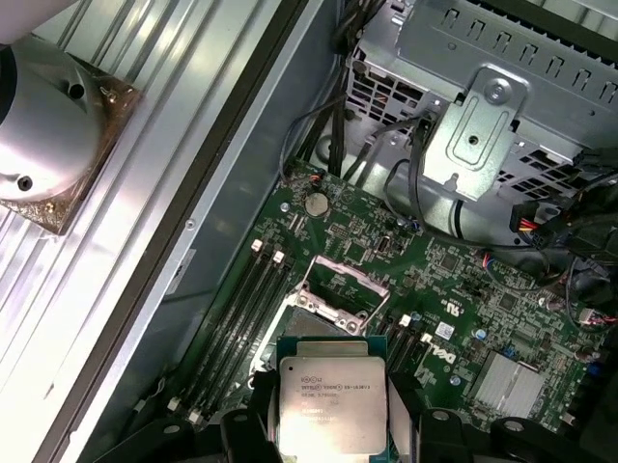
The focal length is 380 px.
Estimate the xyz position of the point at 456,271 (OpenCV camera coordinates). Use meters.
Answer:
(0.125, 0.030, 0.323)

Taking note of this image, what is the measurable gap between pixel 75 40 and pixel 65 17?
0.026m

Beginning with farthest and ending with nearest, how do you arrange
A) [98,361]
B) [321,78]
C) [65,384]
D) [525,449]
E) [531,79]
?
[65,384]
[321,78]
[531,79]
[98,361]
[525,449]

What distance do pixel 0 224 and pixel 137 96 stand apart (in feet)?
0.608

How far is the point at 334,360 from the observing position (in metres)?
0.148

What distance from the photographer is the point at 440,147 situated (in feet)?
0.814

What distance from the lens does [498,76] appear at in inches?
9.84

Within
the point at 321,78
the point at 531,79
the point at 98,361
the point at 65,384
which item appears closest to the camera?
the point at 98,361

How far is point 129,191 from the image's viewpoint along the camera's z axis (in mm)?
368

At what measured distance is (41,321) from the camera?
14.26 inches

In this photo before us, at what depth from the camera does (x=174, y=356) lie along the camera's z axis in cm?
31.9

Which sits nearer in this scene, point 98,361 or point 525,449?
point 525,449

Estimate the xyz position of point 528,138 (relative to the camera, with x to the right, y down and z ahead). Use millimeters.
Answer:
(145, -65, 249)

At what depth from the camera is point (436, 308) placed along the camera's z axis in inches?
12.67

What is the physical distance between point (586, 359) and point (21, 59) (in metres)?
0.502

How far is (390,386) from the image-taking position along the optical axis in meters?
0.141

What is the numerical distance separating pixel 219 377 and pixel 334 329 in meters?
0.106

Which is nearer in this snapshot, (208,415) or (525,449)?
(525,449)

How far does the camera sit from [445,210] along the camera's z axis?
34.1 centimetres

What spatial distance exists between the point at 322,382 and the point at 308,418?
1.5cm

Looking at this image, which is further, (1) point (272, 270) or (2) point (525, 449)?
(1) point (272, 270)

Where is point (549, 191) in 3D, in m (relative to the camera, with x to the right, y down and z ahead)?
(0.192, -0.036, 0.301)

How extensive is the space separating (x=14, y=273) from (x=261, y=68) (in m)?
0.340
